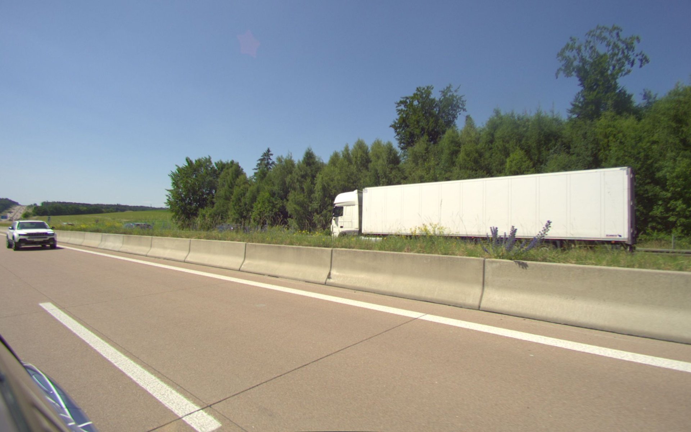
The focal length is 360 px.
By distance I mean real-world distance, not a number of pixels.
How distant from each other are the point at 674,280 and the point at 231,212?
230 ft

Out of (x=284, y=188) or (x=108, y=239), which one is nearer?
(x=108, y=239)

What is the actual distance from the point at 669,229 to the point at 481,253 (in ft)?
39.2

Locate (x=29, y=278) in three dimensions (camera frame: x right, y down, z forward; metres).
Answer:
(-8.30, 1.66, 9.59)

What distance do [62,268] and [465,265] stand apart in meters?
12.6

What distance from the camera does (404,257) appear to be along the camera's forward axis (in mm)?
6941

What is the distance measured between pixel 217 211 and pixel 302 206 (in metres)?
31.3

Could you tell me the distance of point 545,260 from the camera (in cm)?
562

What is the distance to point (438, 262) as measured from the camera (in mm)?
6497

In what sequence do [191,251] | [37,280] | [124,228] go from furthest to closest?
[124,228] > [191,251] > [37,280]

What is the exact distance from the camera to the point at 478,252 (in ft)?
21.0

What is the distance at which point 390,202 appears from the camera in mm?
21633

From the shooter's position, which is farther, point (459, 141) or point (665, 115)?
point (459, 141)

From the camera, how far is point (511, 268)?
5721mm

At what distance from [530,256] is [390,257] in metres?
2.49

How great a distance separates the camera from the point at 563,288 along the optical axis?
5213 millimetres

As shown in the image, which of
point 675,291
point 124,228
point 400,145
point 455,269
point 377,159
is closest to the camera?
point 675,291

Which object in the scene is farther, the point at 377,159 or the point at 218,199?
the point at 218,199

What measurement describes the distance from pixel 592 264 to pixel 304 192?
167 feet

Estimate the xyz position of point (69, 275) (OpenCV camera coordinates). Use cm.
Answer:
(-768, 167, 1021)

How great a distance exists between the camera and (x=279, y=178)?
59602mm

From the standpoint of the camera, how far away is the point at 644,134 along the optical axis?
2838cm

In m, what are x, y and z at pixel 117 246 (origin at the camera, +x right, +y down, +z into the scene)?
(-11.14, 1.54, 17.95)
